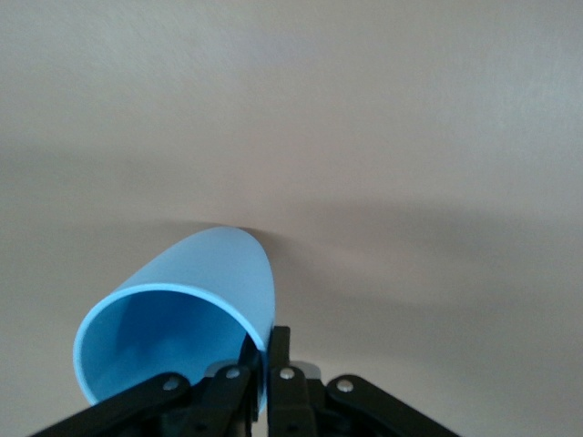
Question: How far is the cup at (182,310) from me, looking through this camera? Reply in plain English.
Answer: Seen from the camera, the cup at (182,310) lies at a depth of 0.210 meters.

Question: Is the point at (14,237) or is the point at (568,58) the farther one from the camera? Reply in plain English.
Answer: Measured from the camera, the farther of the point at (14,237) and the point at (568,58) is the point at (14,237).

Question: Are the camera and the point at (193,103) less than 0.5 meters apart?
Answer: Yes

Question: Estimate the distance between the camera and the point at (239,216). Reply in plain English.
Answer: In camera coordinates, the point at (239,216) has a depth of 0.242 meters.

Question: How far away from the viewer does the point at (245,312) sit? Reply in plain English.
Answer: The range from the camera to the point at (245,312) is 0.131 meters.

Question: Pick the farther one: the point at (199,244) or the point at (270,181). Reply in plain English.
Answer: Between the point at (199,244) and the point at (270,181), the one lying at greater depth is the point at (270,181).

